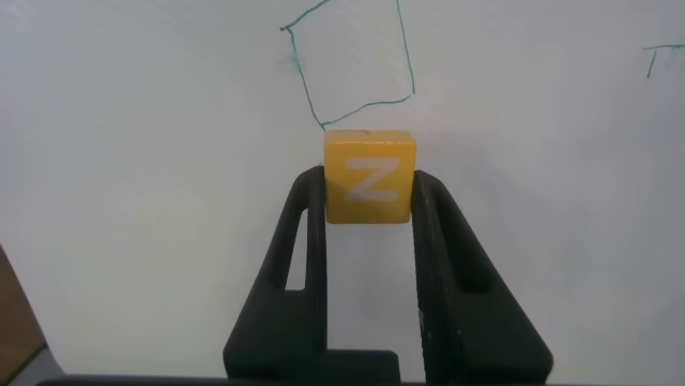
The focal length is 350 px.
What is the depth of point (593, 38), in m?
0.151
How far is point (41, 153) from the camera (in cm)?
16.0
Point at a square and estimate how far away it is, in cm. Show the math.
Location: (353, 63)
Edges: (301, 72), (403, 36)
Size in the image = √((403 − 301)² + (72 − 36)²) = 108 px
True size ≈ 4.7 cm
Distance from the camera = focal length × true size ÷ size in the image = 350 × 4.7 ÷ 108 = 15.2 cm
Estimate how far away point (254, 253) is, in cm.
18.3
